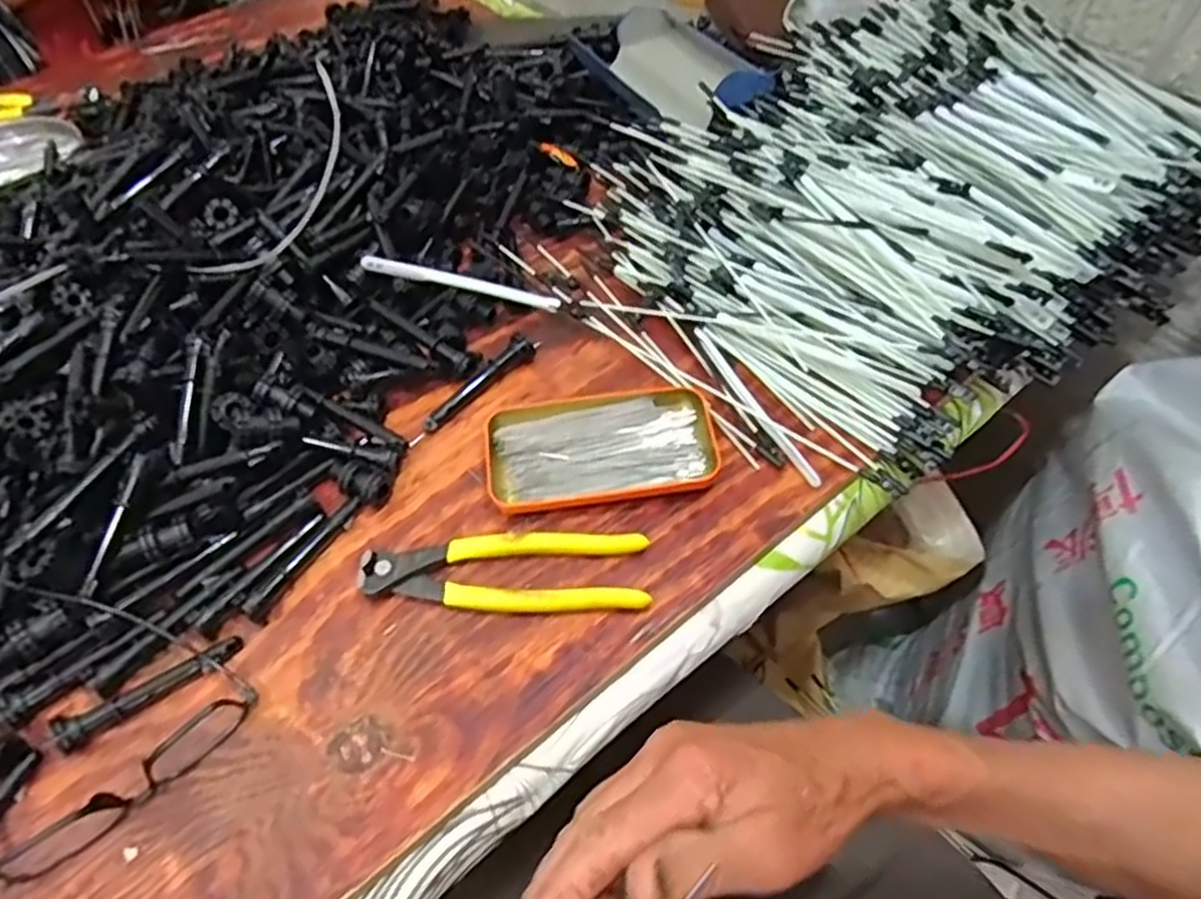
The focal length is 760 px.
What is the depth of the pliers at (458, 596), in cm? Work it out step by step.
Edge pixels: (361, 592), (647, 592)
Physical span across the view ≈ 16.5 cm
Span in pixels = 647 - 361 = 286 px
Depth = focal length · physical span / span in pixels = 760 · 16.5 / 286 = 43.8 cm
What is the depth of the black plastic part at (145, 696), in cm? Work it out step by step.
Edge pixels: (54, 739), (243, 644)
Physical span across the view ≈ 11.3 cm
Span in pixels = √((243 - 54)² + (739 - 644)²) = 212 px
Depth = focal length · physical span / span in pixels = 760 · 11.3 / 212 = 40.5 cm
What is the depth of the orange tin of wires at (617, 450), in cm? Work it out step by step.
Edge pixels: (486, 465), (715, 434)
Physical span across the view ≈ 14.6 cm
Span in pixels = √((715 - 486)² + (465 - 434)²) = 231 px
Depth = focal length · physical span / span in pixels = 760 · 14.6 / 231 = 48.0 cm
